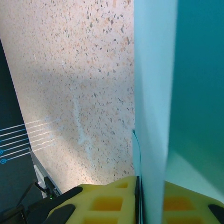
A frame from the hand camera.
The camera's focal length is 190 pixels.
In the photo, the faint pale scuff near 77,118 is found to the left of the gripper.
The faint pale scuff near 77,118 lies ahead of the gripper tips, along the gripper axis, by 12.7cm.
